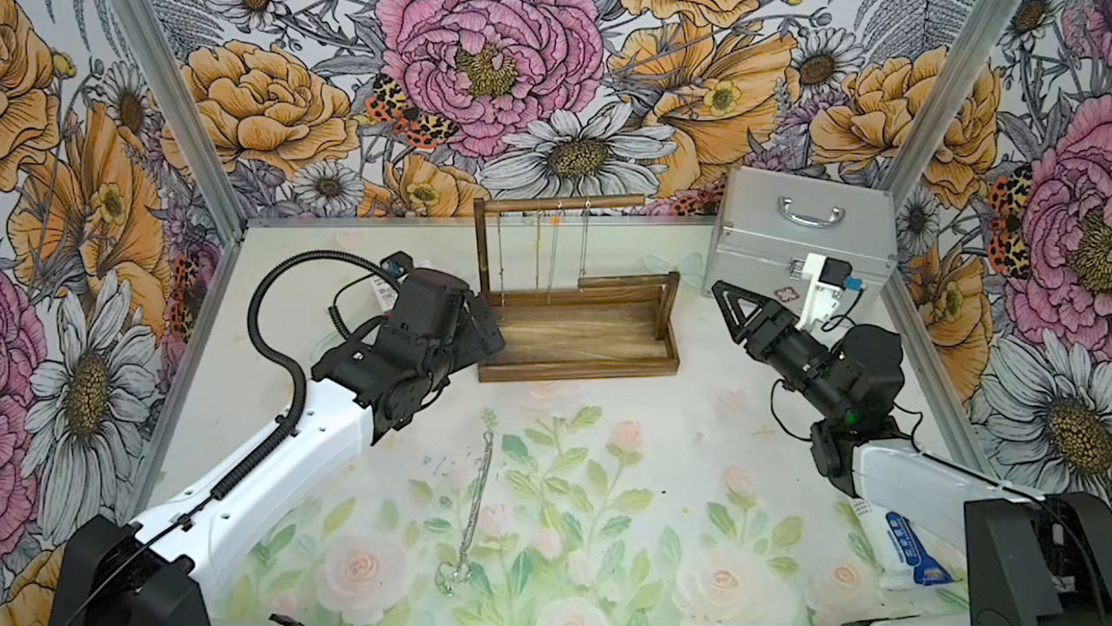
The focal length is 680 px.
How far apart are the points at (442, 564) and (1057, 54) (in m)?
1.011
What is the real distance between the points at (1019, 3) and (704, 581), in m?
0.883
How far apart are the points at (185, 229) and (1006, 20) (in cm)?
127.9
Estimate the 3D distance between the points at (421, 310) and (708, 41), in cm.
65.7
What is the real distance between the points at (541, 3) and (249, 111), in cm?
50.3
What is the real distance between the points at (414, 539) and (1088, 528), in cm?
69.4
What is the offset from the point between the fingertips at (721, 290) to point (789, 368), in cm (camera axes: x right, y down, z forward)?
5.3, 8.7, -8.3
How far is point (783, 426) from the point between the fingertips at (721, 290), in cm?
17.8
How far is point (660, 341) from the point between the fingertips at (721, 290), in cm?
23.8
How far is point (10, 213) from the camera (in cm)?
73.9
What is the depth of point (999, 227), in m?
0.967
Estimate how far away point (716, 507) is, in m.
0.905
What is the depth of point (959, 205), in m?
1.055
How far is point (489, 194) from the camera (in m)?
1.237
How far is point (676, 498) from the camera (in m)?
0.914
